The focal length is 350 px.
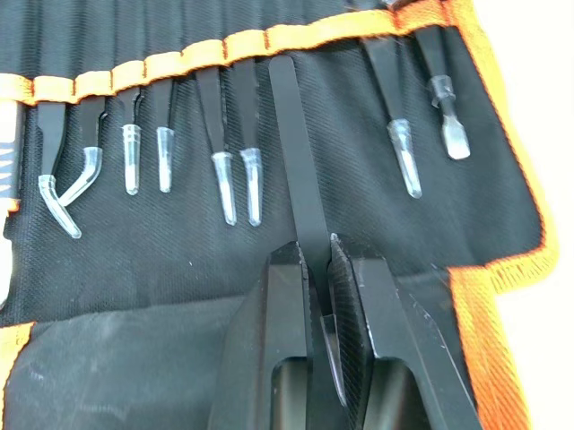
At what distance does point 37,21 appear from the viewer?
144 millimetres

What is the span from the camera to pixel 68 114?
0.138 meters

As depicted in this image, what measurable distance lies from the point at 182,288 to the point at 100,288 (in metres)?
0.029

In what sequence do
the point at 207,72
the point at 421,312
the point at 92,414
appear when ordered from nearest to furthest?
the point at 421,312
the point at 92,414
the point at 207,72

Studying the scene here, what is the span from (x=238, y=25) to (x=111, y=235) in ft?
0.300

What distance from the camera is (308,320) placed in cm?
6.4

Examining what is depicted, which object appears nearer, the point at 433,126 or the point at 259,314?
the point at 259,314

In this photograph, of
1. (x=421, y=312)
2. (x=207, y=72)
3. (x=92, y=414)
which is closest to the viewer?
(x=421, y=312)

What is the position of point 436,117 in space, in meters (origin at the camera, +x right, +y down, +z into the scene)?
(0.051, -0.033, 0.120)

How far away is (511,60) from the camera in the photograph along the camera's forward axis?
0.404 feet

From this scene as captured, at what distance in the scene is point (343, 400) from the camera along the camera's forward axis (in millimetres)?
90

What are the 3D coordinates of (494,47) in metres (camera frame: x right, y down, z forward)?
(0.075, -0.060, 0.125)

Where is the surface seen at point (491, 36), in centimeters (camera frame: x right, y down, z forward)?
(7.4, -6.5, 12.6)

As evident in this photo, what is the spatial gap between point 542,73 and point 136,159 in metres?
0.146

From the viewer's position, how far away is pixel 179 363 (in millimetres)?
105

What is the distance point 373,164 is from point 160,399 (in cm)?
9.8

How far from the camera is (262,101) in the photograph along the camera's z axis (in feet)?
0.417

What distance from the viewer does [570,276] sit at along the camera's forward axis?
0.339 feet

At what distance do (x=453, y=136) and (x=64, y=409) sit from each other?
14.8cm

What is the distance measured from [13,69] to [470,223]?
179 mm

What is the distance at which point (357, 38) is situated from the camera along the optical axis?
0.129 meters

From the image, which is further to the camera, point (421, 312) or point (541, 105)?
point (541, 105)
